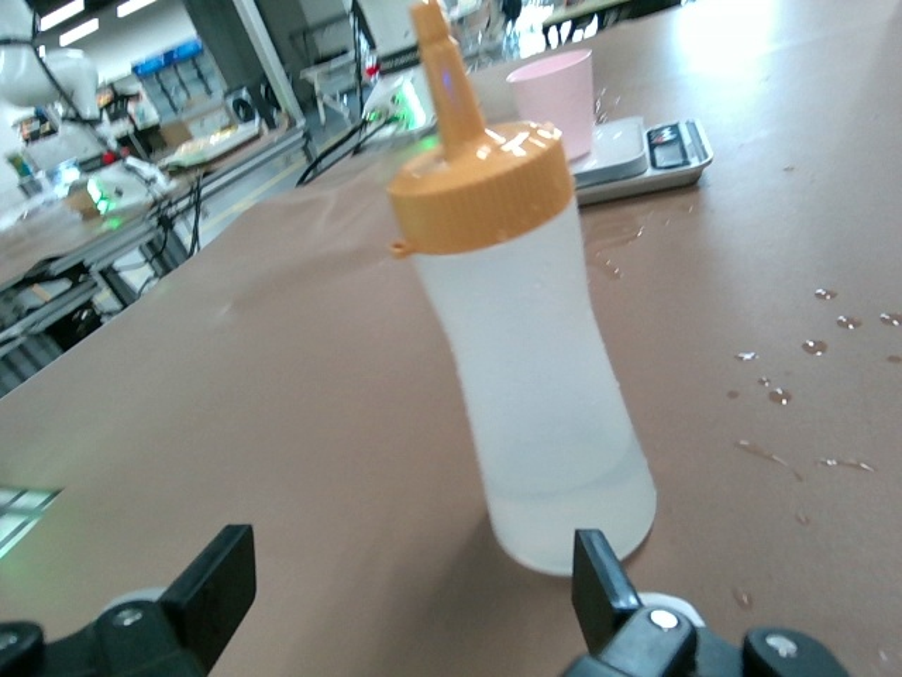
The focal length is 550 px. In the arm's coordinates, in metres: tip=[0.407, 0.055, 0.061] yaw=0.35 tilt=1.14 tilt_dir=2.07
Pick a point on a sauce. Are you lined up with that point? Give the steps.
Sauce: pixel (529, 340)
Where the gripper would land if lowered straight down: (484, 651)
Error right in the image ~ 0.049 m
Error up in the image ~ 0.028 m
Image right, in the arm's axes = (cos(yaw), sin(yaw)) = (cos(0.35), sin(0.35)) = (0.939, 0.343)
Image up, in the arm's axes = (-sin(yaw), cos(yaw)) = (-0.343, 0.939)
Move = error right * image right + error up * image up = 0.049 * (0.939, 0.343) + 0.028 * (-0.343, 0.939) = (0.036, 0.043) m
New position = tip + move = (0.407, 0.055) + (0.036, 0.043) = (0.443, 0.098) m
Distance to move = sqrt(0.036**2 + 0.043**2) = 0.056 m
Lined up (within 0.02 m)? 0.056 >= 0.02, so no
